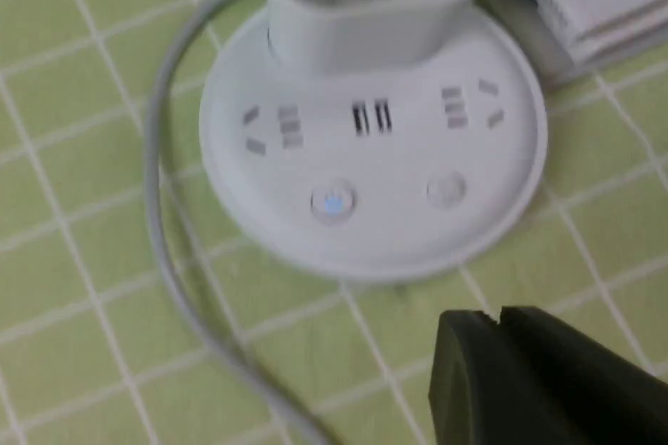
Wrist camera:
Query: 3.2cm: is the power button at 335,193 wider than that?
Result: nope
